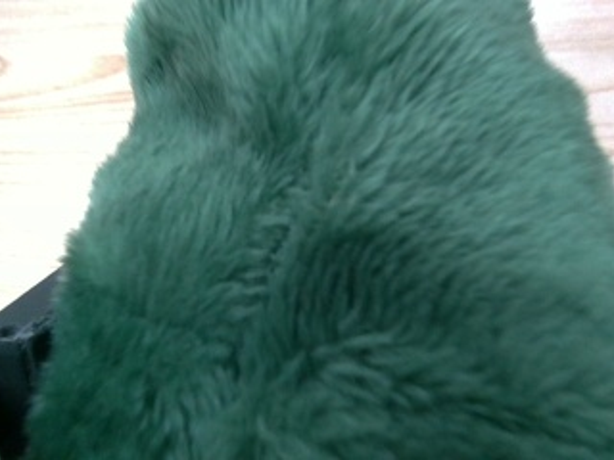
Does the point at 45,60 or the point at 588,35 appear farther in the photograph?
the point at 45,60

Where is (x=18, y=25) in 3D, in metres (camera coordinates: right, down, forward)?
(-0.112, -0.079, 0.162)

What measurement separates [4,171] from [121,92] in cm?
4.6

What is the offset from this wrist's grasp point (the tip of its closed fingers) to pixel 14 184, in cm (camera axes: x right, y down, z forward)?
(-10.6, -2.3, 2.4)

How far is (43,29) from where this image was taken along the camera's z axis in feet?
0.522

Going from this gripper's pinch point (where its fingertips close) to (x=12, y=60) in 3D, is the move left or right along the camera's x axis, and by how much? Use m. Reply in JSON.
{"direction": "left", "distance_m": 0.120}

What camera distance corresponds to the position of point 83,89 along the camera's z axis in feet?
0.478

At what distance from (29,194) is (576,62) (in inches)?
6.85

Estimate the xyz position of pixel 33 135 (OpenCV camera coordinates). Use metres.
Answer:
(-0.093, -0.032, 0.142)

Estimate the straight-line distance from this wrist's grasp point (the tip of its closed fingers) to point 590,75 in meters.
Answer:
0.090

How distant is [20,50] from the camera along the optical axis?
0.157 metres

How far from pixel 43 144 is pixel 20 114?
0.018m

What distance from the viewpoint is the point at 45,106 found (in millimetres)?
146

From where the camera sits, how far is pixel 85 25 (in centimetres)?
15.6

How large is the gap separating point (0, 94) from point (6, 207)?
4.7 centimetres

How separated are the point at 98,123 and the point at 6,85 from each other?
0.147ft

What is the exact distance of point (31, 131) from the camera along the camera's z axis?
14.3 centimetres

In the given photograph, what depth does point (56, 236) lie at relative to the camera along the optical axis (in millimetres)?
128

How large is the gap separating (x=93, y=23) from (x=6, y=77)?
37 mm

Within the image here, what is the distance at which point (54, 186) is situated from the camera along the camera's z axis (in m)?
0.134

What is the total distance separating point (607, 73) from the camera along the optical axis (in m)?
0.119

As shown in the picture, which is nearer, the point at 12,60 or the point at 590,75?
the point at 590,75

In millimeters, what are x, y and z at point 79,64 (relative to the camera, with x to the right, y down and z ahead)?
(-82, -60, 150)
